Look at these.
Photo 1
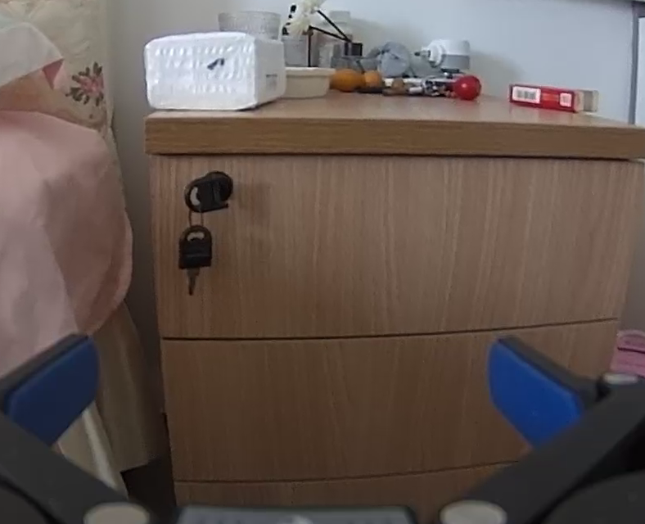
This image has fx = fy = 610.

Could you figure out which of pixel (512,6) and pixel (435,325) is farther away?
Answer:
pixel (512,6)
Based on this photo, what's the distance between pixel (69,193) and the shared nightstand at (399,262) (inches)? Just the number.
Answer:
11.1
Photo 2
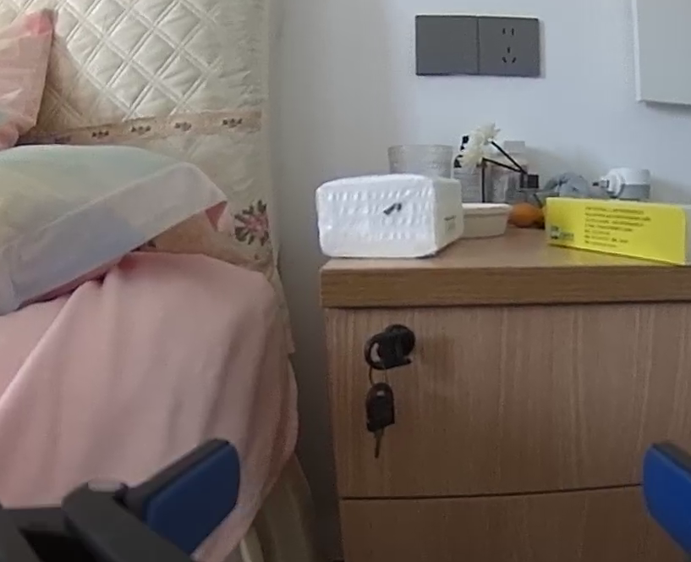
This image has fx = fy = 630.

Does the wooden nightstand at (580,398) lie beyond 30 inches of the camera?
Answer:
no
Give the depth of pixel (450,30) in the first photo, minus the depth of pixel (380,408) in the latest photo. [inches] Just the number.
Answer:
17.4
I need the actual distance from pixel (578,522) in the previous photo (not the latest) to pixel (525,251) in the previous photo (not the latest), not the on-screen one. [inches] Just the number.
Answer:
16.9
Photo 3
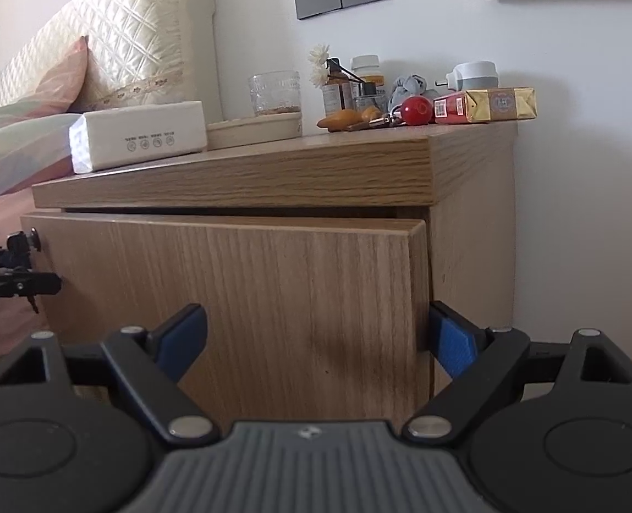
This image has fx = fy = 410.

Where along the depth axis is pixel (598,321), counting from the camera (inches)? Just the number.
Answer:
20.7
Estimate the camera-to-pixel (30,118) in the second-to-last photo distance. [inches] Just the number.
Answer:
25.6
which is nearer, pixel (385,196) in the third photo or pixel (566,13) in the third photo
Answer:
pixel (385,196) in the third photo
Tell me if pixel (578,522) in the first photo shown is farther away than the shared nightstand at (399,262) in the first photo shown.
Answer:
no
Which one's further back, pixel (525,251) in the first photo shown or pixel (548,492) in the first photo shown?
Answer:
pixel (525,251) in the first photo shown
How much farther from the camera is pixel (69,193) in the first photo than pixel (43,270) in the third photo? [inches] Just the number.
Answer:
6.5
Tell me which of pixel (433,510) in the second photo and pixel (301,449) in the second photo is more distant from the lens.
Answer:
pixel (301,449) in the second photo
